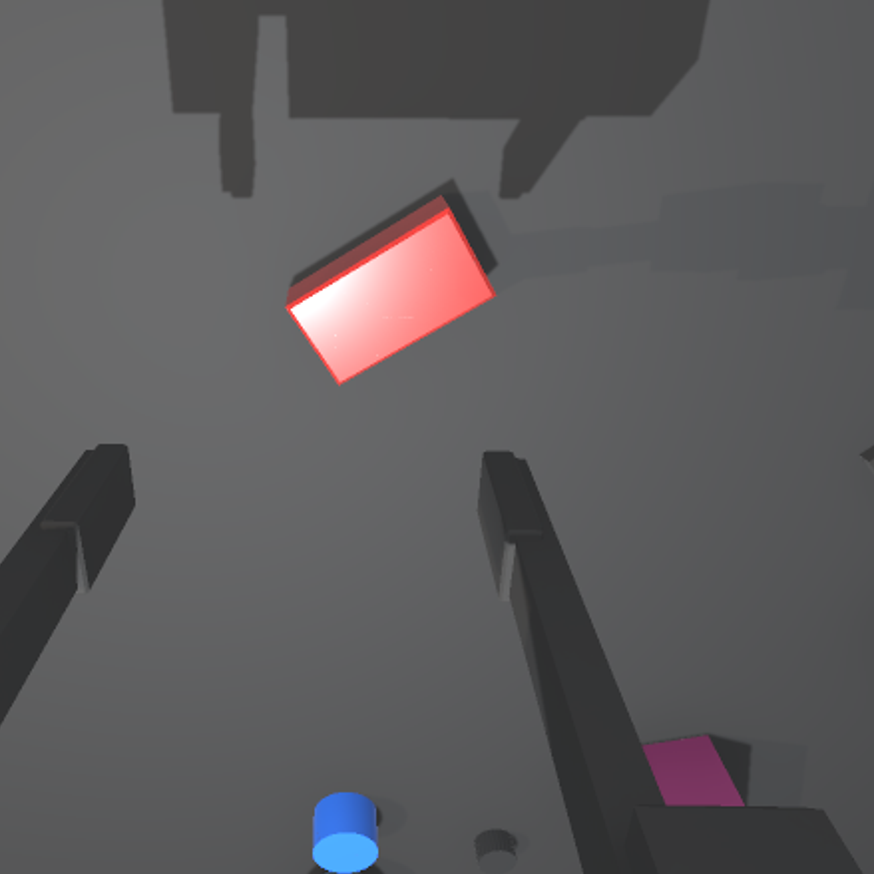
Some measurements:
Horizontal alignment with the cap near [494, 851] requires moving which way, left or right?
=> Right.
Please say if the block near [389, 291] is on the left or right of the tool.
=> Right.
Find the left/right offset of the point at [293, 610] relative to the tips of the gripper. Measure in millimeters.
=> Left 20 millimeters.
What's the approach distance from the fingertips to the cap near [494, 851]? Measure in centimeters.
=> About 13.3 centimeters.
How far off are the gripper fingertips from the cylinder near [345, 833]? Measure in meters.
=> About 0.287 meters.
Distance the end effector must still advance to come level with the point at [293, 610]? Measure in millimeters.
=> About 135 millimeters.
